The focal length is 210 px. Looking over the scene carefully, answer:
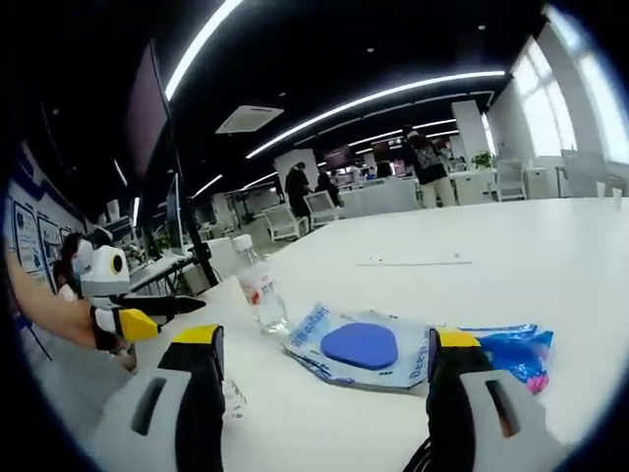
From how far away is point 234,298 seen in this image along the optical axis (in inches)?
20.61

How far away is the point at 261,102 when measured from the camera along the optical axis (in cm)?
256.1

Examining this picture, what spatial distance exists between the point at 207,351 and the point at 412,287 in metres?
0.363

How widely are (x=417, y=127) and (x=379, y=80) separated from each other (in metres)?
2.079

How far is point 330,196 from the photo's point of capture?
121.67 inches

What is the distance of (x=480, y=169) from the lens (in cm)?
248.2

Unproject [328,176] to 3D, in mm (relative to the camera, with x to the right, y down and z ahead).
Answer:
(81, -1029, 3275)

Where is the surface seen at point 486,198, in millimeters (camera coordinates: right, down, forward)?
(2308, -590, 2244)

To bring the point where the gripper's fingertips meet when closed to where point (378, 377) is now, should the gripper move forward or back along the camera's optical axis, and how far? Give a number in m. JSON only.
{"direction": "forward", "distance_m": 0.062}

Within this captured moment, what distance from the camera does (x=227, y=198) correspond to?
15.329ft

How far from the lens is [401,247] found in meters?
0.568

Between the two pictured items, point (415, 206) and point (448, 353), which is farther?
point (415, 206)

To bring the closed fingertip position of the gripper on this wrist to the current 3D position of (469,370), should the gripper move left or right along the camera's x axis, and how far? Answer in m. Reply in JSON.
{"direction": "right", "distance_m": 0.044}

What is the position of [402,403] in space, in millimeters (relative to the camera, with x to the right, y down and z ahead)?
(81, 168, 151)

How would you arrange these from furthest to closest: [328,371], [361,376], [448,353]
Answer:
[328,371] → [361,376] → [448,353]

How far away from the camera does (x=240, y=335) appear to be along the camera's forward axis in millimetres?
344

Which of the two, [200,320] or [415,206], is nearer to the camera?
[200,320]

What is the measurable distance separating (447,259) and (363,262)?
224 millimetres

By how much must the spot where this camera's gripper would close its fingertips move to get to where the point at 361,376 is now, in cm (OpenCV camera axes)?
(3.2, 10.2, 7.1)

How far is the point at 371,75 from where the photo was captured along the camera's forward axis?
277.5cm

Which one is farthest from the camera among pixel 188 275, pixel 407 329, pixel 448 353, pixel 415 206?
pixel 188 275

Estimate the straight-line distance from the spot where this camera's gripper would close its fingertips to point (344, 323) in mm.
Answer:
192

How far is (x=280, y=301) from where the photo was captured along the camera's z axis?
349 millimetres

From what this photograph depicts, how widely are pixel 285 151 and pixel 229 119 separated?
8.010 feet

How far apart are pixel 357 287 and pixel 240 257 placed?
246 mm

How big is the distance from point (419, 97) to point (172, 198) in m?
5.340

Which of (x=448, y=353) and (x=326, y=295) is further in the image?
(x=326, y=295)
